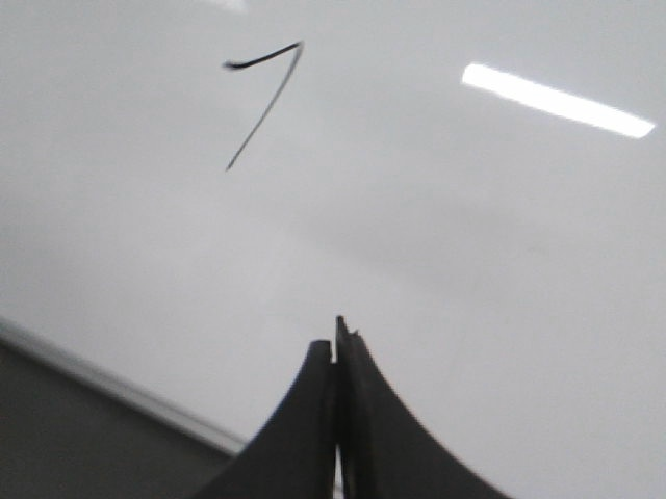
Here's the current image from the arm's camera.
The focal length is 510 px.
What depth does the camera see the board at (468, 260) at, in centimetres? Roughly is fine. 38 cm
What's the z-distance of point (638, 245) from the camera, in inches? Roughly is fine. 14 in
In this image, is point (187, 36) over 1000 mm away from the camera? no
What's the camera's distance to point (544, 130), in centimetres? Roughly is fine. 37 cm
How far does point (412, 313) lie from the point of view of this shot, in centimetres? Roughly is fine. 39 cm
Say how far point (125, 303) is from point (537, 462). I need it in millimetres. 352 mm
